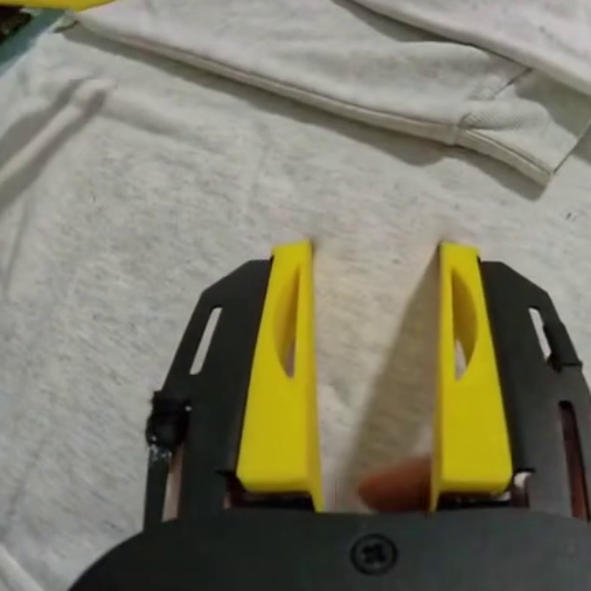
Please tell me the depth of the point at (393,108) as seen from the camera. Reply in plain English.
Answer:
I'd estimate 0.215 meters.
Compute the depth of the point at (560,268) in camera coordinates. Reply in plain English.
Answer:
About 0.177 meters.
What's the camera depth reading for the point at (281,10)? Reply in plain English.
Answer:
That's 0.292 meters.
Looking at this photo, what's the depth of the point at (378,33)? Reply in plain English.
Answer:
Maybe 0.260 meters.
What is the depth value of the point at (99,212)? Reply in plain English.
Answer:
Roughly 0.250 meters.
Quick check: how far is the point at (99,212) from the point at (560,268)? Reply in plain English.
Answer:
It comes to 0.298 meters.
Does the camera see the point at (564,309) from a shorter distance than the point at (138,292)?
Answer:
Yes
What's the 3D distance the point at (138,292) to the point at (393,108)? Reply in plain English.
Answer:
About 0.192 meters apart.
